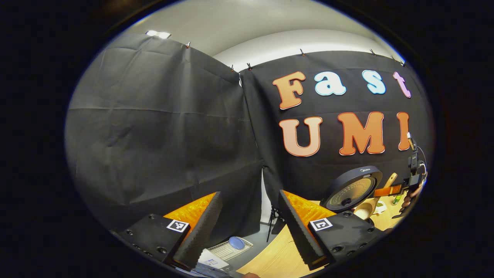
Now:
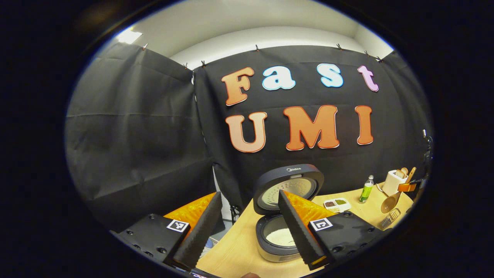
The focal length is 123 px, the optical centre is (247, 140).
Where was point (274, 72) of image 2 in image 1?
[325, 78]
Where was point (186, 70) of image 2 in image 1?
[233, 72]
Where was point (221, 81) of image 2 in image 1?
[272, 84]
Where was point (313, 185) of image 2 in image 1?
[371, 186]
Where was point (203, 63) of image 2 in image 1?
[248, 65]
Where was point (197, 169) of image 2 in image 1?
[249, 172]
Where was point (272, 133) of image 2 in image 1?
[327, 138]
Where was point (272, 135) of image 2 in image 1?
[326, 140]
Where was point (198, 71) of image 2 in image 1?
[245, 73]
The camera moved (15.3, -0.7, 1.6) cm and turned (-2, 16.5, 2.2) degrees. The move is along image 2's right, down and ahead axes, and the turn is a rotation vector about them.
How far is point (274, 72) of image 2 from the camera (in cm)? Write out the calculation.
Same point in image 1: (325, 78)
Lens distortion: too large to triangulate
Depth: about 80.2 cm
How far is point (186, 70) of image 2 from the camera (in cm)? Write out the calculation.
Same point in image 1: (233, 72)
Lens distortion: too large to triangulate
Depth: about 96.6 cm
